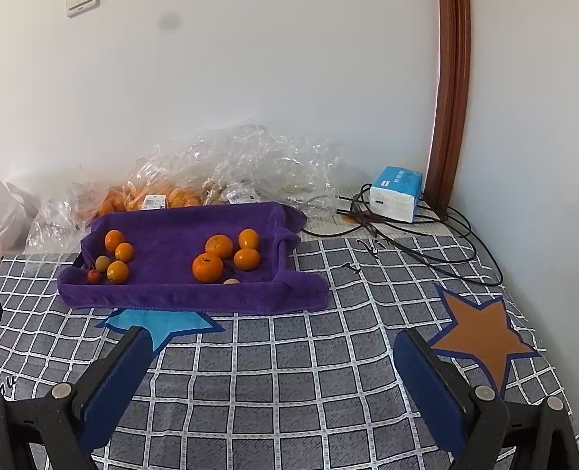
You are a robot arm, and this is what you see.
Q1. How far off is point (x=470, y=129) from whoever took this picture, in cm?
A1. 51.6 centimeters

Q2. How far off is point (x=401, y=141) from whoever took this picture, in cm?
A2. 62.1 centimeters

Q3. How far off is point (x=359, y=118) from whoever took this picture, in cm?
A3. 58.9 centimeters

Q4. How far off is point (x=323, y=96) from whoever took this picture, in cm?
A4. 56.0 centimeters

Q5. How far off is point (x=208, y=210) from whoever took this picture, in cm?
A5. 49.6 centimeters

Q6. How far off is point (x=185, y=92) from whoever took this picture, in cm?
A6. 52.8 centimeters

